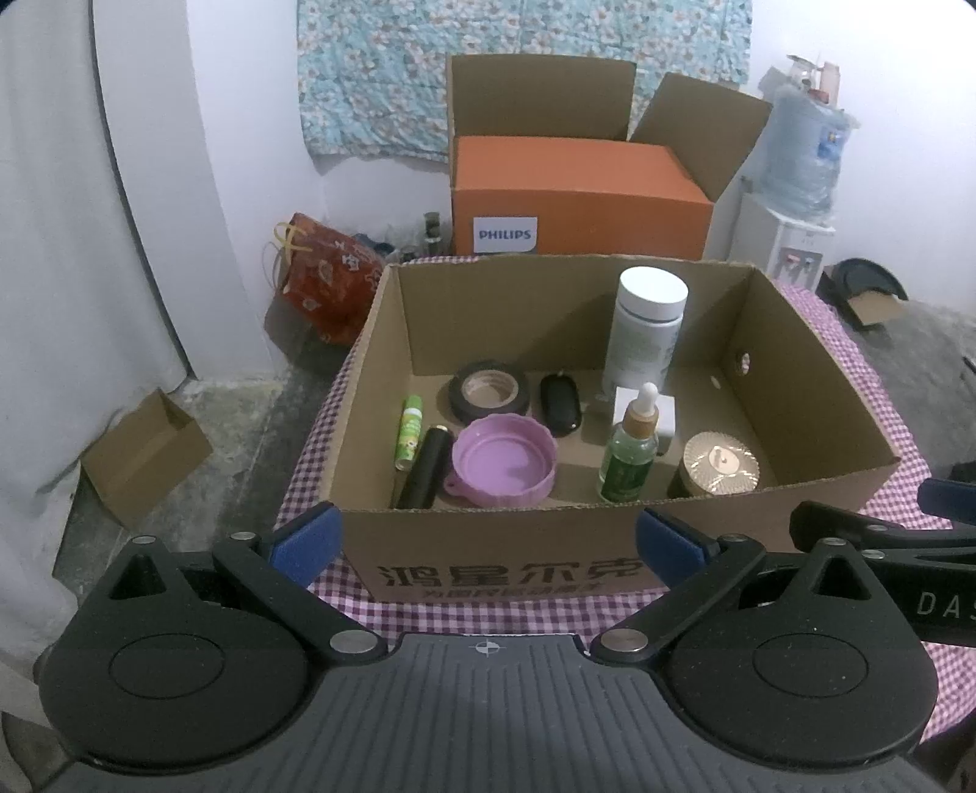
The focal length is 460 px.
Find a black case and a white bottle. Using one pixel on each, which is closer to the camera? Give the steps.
Black case: pixel (560, 404), depth ≈ 34.9 cm
White bottle: pixel (647, 330), depth ≈ 30.6 cm
Comparison: 30.6 < 34.9
Answer: white bottle
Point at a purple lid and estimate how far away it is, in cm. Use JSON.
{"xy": [505, 459], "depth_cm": 32.4}
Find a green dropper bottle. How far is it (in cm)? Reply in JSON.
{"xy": [632, 455], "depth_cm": 26.1}
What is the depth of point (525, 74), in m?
0.789
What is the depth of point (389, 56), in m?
1.004
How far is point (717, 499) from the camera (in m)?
0.177
